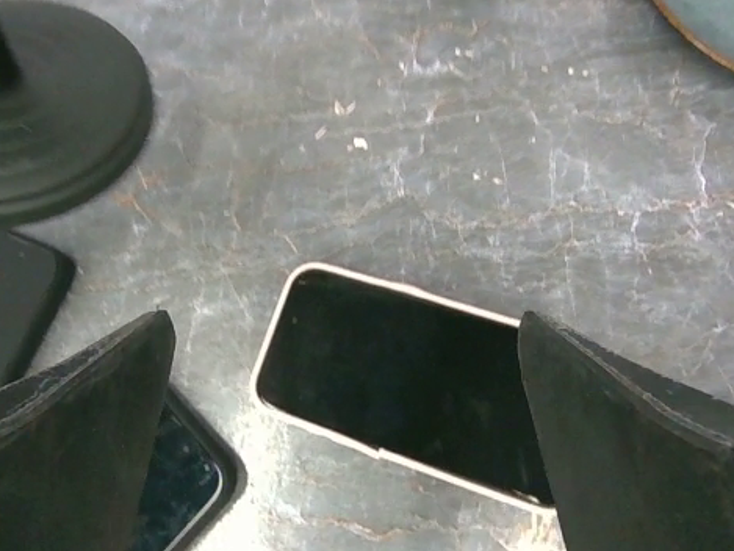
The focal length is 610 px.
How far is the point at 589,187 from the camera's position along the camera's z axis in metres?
0.301

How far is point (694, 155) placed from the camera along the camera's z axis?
0.297m

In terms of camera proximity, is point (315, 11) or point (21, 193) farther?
point (315, 11)

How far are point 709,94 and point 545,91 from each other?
0.080m

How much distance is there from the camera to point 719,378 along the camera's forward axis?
0.890ft

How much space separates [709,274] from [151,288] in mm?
274

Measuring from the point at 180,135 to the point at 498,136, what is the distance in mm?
176

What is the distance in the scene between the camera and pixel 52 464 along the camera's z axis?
0.090 metres

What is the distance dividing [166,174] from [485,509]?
0.237 metres

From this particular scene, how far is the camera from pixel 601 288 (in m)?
0.288

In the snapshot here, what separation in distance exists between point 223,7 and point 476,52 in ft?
0.513

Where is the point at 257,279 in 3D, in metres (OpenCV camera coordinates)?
(-0.056, 0.002, 0.314)

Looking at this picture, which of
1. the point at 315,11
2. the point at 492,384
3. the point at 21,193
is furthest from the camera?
the point at 315,11

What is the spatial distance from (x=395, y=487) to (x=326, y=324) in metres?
0.079

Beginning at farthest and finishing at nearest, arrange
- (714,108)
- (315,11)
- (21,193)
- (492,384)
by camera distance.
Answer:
(315,11) > (714,108) > (492,384) > (21,193)

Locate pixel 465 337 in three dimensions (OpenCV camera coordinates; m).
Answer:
(0.044, 0.028, 0.280)

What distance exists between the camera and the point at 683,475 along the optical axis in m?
0.079

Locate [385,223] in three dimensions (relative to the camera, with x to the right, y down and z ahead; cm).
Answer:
(0.9, -2.7, 31.1)

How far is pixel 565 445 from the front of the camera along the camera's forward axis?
119 mm

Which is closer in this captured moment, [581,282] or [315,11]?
[581,282]

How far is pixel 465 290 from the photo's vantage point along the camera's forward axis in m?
0.297

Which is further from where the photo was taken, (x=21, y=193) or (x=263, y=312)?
(x=263, y=312)

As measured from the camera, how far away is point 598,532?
4.17 inches
